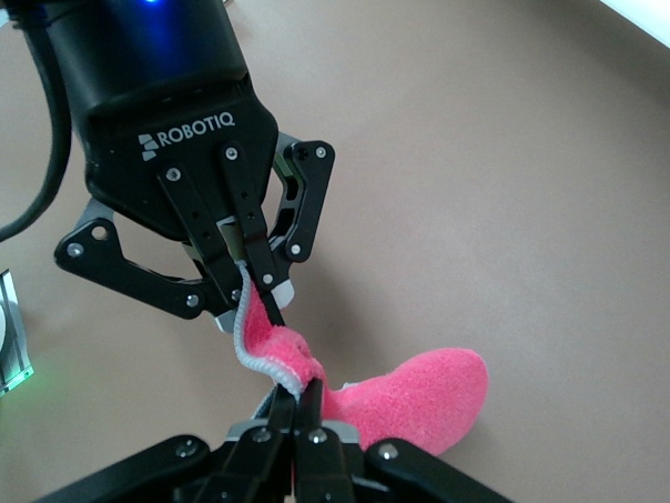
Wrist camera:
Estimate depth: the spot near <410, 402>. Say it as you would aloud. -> twenty-seven centimetres
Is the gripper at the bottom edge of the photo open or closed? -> Its fingers are closed together.
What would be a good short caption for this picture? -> Two robot grippers handling a fuzzy pink item
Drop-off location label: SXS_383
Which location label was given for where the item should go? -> The item should go to the location labeled SXS_383.
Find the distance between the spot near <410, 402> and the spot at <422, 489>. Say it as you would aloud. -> eighteen centimetres
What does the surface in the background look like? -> It is a plain, smooth beige or tan surface.
